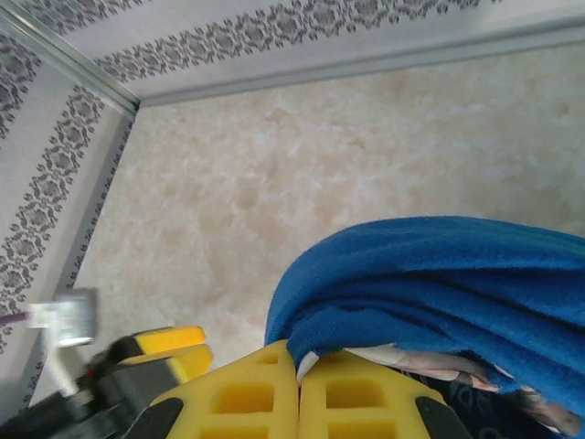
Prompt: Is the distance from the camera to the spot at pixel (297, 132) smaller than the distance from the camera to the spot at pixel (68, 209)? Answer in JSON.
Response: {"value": true}

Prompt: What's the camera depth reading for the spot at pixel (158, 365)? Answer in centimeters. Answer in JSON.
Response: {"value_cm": 25.5}

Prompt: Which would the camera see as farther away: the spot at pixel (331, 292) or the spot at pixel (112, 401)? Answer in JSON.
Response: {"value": "spot at pixel (112, 401)"}

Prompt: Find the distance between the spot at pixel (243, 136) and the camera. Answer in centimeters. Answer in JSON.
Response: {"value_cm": 58.7}

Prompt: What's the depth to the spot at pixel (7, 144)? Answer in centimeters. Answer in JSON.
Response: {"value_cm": 62.7}

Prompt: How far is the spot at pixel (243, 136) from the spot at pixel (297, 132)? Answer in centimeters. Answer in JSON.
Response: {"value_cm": 10.1}

